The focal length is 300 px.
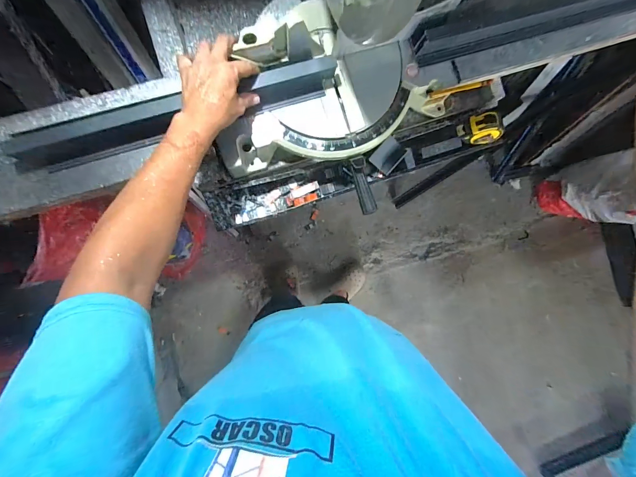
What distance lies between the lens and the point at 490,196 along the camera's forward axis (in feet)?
5.01

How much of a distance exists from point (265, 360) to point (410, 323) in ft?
4.41

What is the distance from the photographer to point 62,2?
0.58 metres

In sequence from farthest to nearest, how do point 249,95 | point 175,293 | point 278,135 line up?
point 175,293 → point 278,135 → point 249,95

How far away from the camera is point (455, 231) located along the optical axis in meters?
1.51

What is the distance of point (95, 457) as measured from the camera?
0.18 metres

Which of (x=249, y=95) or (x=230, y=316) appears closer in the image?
(x=249, y=95)

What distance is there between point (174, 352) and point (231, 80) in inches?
49.82

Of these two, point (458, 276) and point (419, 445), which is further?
point (458, 276)

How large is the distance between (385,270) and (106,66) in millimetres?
1260

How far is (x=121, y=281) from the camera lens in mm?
288

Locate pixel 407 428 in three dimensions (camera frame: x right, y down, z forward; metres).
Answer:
(0.073, 0.155, 0.245)

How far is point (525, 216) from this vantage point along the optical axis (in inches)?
58.56

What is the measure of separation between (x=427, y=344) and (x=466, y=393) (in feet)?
0.92

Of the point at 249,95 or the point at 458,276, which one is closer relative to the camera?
the point at 249,95

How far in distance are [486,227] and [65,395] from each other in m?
1.69

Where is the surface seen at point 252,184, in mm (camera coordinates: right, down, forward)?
(-128, -106, 588)

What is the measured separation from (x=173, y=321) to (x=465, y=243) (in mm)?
1433

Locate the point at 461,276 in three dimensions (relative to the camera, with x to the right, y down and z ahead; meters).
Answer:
(0.729, 0.193, 1.531)

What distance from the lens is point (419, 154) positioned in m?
0.62

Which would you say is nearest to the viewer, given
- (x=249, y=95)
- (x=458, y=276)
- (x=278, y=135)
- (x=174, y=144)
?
(x=174, y=144)

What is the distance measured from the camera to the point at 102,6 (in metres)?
0.56

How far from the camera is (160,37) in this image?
531 mm
